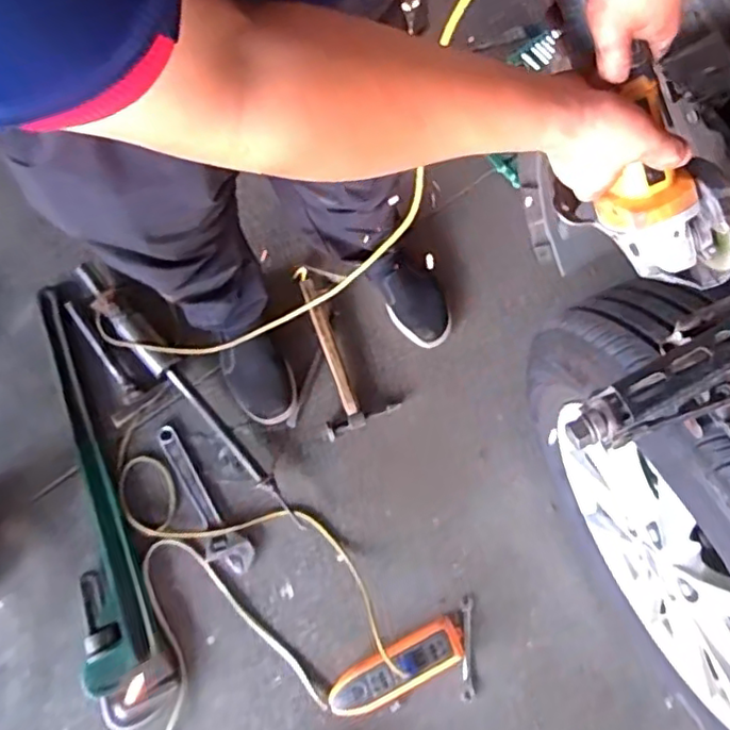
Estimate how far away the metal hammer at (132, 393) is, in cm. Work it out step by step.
Edges: (72, 303), (123, 428)
True size across the line of sight ≈ 25.1 cm
Size in the image = √((123 - 72)² + (428 - 303)²) = 135 px
Focal length ≈ 650 px
Distance = focal length · true size / size in the image = 650 · 25.1 / 135 = 120.9 cm
